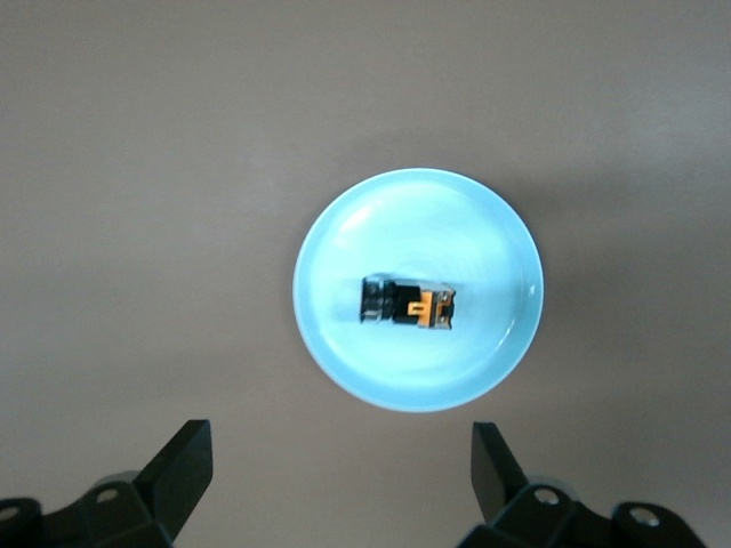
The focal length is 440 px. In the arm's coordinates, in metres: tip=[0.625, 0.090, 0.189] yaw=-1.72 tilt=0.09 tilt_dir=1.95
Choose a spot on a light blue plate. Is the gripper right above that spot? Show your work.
Light blue plate: pixel (427, 225)
Going straight down, the gripper lands at: (375, 325)
Error right in the image ≈ 0.041 m
Error up in the image ≈ 0.078 m
Image right, in the arm's axes = (cos(yaw), sin(yaw)) = (cos(-1.72), sin(-1.72)) = (-0.149, -0.989)
Image up, in the arm's axes = (-sin(yaw), cos(yaw)) = (0.989, -0.149)
Move = error right * image right + error up * image up = 0.041 * (-0.149, -0.989) + 0.078 * (0.989, -0.149) = (0.071, -0.052) m
New position = tip + move = (0.625, 0.090) + (0.071, -0.052) = (0.696, 0.038) m
Length of the move = sqrt(0.071^2 + (-0.052)^2) = 0.088 m
Lined up (within 0.02 m)? 0.088 >= 0.02, so no
